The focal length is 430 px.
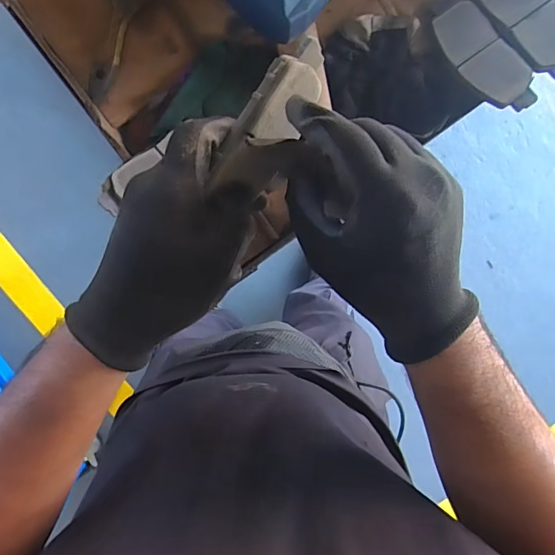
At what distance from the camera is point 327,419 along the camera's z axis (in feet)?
1.123

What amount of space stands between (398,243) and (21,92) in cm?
143.6

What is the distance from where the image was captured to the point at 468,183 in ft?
4.190

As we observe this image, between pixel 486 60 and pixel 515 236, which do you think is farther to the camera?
pixel 515 236

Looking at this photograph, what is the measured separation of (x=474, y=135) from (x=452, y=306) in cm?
117.2

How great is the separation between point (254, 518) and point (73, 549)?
9.0 cm

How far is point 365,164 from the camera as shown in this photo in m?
0.217

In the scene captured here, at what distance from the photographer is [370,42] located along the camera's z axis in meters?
0.458

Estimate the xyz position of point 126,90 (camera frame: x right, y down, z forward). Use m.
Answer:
(-0.160, -0.199, 0.457)

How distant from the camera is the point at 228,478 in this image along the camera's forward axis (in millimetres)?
268

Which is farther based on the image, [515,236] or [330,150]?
[515,236]

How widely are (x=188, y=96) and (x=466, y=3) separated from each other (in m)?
0.307

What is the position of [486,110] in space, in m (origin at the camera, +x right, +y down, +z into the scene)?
(0.598, -0.479, 1.213)

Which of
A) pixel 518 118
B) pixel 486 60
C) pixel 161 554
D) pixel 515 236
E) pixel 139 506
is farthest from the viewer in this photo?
pixel 515 236

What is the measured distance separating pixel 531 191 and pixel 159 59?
1.243 metres

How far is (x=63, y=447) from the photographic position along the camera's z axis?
0.258 meters

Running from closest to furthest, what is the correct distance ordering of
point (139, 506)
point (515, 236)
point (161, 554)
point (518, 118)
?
point (161, 554), point (139, 506), point (518, 118), point (515, 236)

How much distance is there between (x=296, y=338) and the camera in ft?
1.755

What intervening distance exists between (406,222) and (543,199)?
1.360m

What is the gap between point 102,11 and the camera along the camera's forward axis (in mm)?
439

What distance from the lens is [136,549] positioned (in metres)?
0.218

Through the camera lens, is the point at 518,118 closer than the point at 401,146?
No

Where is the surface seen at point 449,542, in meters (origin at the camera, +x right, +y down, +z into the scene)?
(0.086, 0.133, 0.221)
